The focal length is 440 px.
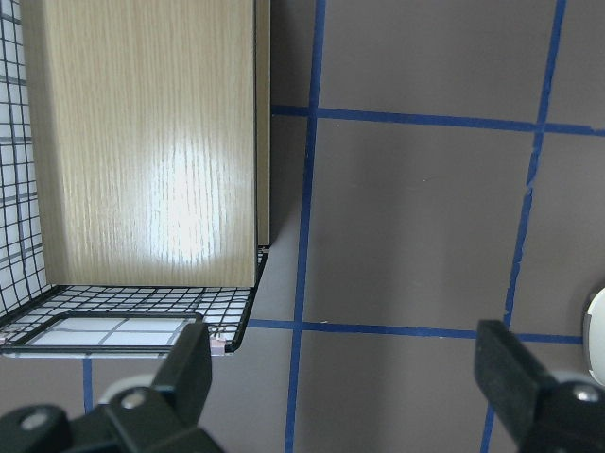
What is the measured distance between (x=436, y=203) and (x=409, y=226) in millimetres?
38

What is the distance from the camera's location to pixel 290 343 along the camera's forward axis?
500 millimetres

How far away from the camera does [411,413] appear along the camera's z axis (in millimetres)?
512

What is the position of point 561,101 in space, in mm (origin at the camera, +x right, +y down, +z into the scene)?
(273, -133, 466)

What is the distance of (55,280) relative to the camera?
0.406 meters

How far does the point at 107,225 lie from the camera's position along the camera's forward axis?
391mm

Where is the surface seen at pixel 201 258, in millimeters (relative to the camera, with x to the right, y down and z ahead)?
(-98, 30, 408)

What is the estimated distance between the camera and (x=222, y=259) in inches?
16.27

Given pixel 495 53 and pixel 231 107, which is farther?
pixel 495 53

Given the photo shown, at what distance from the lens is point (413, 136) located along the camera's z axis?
0.470 m

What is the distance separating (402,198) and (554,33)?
0.233m

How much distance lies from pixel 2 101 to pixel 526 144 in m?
0.509

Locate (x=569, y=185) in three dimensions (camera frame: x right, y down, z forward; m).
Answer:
(0.288, -0.044, 0.478)

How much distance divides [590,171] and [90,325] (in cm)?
51.8

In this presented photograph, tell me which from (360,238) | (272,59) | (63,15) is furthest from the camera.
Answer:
(360,238)

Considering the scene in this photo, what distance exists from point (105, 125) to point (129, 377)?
0.291 meters

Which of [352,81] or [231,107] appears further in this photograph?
[352,81]

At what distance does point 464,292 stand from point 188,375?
430 mm

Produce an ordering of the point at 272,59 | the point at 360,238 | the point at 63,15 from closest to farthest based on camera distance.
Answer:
1. the point at 63,15
2. the point at 272,59
3. the point at 360,238

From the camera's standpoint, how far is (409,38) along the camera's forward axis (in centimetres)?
45.6

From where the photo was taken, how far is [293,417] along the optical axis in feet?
1.682

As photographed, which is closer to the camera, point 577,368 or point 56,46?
point 56,46

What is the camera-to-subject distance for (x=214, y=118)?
0.390 metres
